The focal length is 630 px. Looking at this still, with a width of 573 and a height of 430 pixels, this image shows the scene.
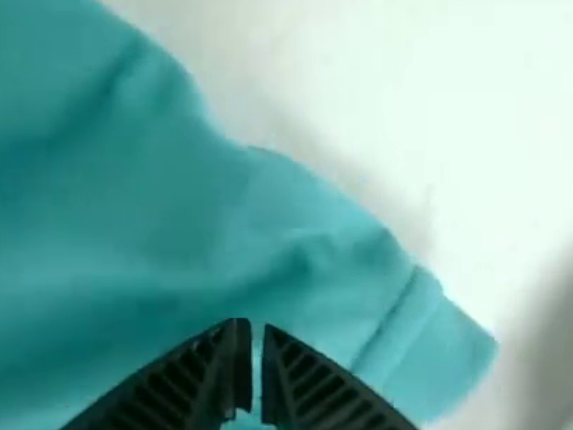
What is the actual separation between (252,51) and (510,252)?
0.289ft

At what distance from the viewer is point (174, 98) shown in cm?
14.9

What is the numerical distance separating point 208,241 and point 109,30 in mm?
53

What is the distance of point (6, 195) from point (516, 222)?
0.131m

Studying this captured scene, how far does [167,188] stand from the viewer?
14.9cm

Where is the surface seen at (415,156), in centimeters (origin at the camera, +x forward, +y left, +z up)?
(16.9, -3.4, 1.6)

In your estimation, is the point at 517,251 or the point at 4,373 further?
the point at 517,251

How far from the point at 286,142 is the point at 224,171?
2.3 cm

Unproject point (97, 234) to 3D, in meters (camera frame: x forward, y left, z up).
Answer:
(0.147, 0.044, -0.005)

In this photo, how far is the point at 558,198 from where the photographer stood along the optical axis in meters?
0.176

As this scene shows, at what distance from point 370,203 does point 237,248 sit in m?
0.040

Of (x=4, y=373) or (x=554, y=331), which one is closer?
(x=4, y=373)

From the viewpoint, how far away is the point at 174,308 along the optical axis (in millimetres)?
151

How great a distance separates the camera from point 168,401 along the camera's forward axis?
0.104 m

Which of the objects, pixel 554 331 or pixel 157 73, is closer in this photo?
pixel 157 73

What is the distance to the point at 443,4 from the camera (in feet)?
0.549

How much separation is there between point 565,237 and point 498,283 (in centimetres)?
2.3

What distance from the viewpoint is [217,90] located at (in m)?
0.160

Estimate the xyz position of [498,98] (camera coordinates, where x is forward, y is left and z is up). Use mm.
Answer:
(171, -56, 31)

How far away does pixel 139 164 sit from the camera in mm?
149

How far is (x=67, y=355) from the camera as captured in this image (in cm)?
14.8
